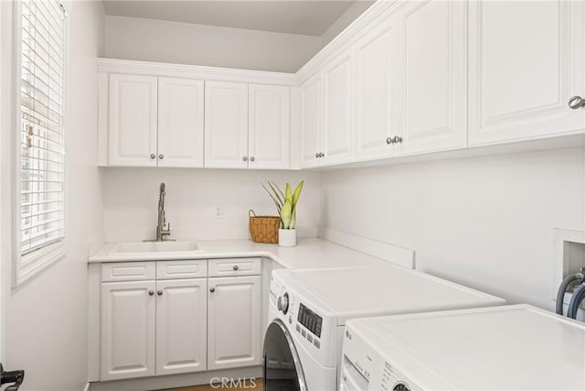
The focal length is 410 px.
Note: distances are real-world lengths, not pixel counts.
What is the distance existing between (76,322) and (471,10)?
2.25 m

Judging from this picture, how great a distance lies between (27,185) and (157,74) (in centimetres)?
167

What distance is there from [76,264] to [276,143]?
1.60 m

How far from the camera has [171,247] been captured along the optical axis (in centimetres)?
309

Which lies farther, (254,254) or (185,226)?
(185,226)

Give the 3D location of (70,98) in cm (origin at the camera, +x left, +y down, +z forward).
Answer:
(105, -46, 197)

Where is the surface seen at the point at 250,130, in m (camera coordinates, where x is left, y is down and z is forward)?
(0.31, -0.48, 3.08)

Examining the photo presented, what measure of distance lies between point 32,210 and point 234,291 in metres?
1.47

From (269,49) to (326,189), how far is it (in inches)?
49.6

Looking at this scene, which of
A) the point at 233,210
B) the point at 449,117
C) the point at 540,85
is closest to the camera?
the point at 540,85

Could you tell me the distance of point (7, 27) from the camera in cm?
113

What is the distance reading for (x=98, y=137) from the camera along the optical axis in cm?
275

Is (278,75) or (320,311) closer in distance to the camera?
(320,311)

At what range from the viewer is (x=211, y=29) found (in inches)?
131

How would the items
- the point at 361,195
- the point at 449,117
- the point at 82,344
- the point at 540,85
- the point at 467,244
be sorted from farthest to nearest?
the point at 361,195
the point at 82,344
the point at 467,244
the point at 449,117
the point at 540,85

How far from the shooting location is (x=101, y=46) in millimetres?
2924

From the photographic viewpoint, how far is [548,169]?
141 centimetres

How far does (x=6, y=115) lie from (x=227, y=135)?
1.93 meters

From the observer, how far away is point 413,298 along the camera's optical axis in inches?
58.0

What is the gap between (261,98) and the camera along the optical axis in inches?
122

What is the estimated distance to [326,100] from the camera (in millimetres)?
2646

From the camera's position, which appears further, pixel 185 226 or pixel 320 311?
pixel 185 226

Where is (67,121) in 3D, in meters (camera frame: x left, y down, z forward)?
(1.03, -0.34, 1.89)
